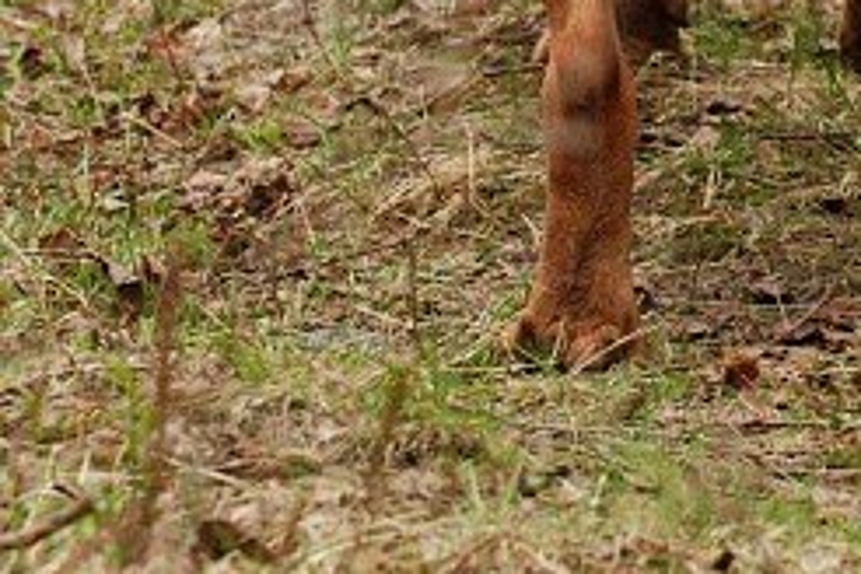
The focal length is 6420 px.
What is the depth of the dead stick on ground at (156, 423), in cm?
668.4
